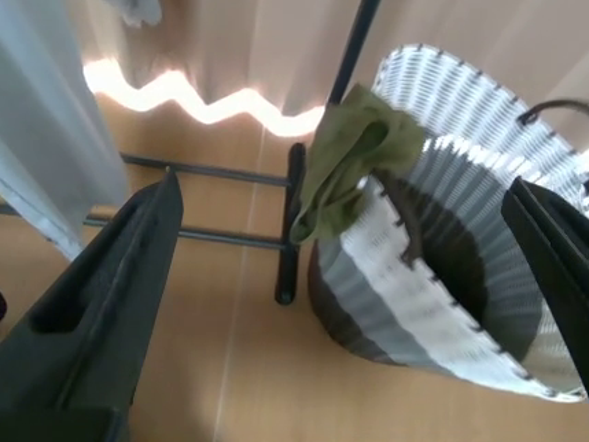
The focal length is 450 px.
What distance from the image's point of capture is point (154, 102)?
96.7 cm

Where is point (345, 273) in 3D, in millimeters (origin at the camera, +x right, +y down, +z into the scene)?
(76, 79, 665)

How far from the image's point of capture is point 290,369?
0.825 metres

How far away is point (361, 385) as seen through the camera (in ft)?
2.749

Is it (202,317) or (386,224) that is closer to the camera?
(386,224)

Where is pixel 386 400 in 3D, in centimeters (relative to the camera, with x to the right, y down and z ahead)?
(17.4, 33.7, 83.7)

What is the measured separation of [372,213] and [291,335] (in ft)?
1.334

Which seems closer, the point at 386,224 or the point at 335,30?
the point at 386,224

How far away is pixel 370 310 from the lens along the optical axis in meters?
0.657

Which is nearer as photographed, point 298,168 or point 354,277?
point 354,277

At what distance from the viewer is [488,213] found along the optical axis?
733 millimetres

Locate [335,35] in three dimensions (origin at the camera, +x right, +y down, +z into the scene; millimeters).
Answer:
(86, -386, 915)

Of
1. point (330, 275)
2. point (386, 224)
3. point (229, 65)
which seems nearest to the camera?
point (386, 224)

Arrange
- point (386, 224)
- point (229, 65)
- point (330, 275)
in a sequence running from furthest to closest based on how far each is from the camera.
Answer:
point (229, 65) → point (330, 275) → point (386, 224)

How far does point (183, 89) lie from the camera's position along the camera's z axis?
0.996 meters

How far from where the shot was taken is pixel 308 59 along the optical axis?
983 mm

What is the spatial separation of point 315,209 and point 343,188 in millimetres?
61

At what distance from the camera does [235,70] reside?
101.0 cm

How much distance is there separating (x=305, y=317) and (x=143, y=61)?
0.651 m

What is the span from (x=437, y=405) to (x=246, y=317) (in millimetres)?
404

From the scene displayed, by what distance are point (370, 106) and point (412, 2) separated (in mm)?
464

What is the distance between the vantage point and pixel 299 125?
3.371ft

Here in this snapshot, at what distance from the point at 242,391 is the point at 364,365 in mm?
234
